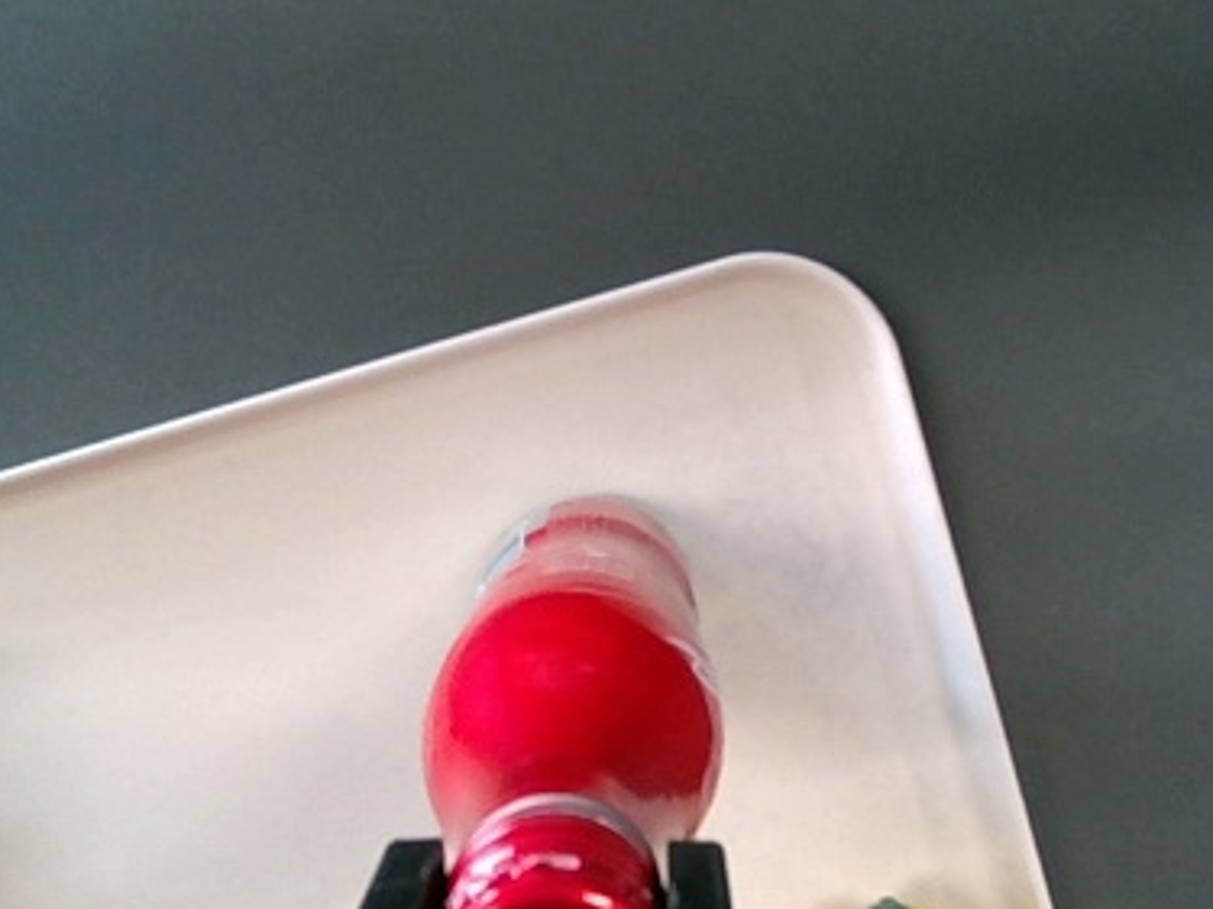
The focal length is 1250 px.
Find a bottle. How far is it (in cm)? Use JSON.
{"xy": [577, 726], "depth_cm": 17.0}
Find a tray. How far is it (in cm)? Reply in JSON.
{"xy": [101, 690], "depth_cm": 32.4}
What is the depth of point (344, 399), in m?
0.318
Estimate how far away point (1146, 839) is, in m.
0.315
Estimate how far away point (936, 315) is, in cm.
31.3
